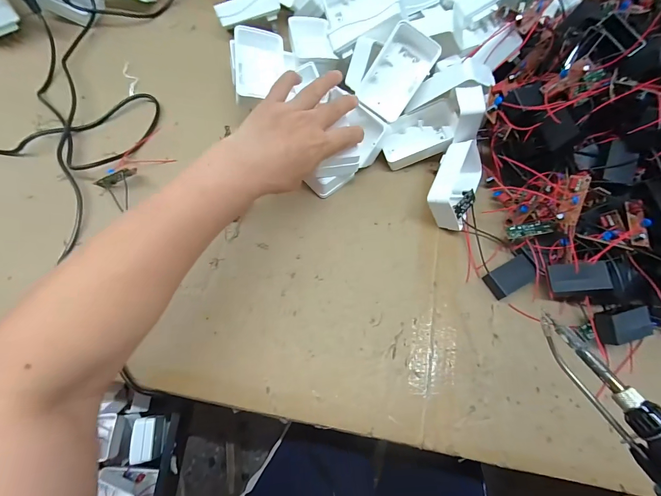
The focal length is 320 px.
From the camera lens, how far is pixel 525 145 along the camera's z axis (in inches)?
14.11

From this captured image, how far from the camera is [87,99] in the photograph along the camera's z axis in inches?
16.41

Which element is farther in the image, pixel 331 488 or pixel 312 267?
pixel 331 488

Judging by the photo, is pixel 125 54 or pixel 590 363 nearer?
pixel 590 363

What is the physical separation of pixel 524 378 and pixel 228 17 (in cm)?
56.2

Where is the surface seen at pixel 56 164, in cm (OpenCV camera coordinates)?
(-31.7, -9.7, 36.9)

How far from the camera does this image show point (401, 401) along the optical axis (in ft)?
0.964

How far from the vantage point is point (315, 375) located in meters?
0.299

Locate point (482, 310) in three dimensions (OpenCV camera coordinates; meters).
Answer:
(0.158, 0.065, 0.331)

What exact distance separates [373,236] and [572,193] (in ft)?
0.631

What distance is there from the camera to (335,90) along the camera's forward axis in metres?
0.367

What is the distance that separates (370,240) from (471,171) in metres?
0.151

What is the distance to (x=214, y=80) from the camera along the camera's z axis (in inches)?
17.05

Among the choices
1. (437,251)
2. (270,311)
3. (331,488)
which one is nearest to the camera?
(270,311)

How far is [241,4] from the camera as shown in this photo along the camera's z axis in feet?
1.422

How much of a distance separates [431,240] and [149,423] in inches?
17.80

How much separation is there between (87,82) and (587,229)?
0.626 meters

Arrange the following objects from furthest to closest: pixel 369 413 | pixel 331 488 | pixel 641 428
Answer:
1. pixel 331 488
2. pixel 369 413
3. pixel 641 428

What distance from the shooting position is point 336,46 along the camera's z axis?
14.84 inches

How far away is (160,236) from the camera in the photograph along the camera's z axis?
0.210 meters

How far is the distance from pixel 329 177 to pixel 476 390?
0.259 meters

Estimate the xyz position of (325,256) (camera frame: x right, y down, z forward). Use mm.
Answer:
(-5, 9, 346)
